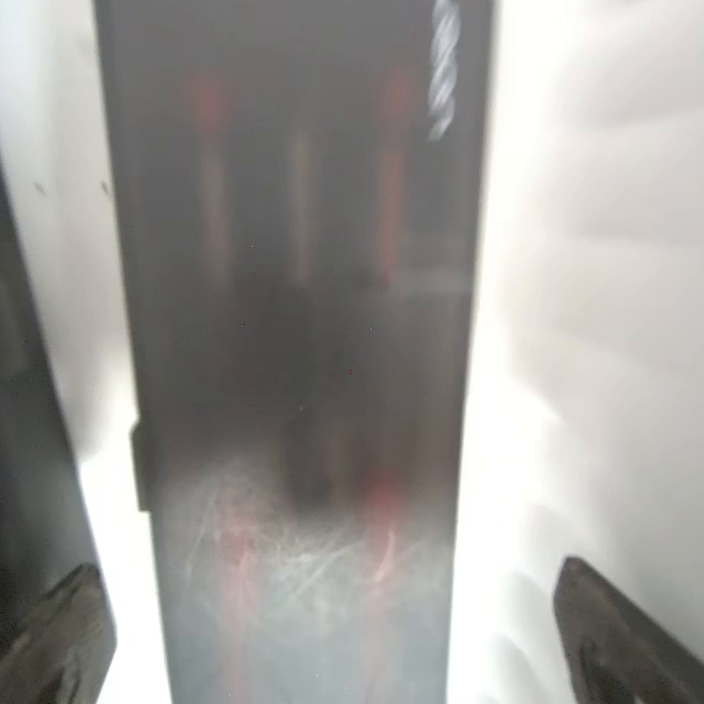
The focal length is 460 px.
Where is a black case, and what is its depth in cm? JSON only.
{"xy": [298, 211], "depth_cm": 11.0}
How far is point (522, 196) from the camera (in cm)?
11.3
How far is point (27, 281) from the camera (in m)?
0.112
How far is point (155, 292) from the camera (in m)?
0.112
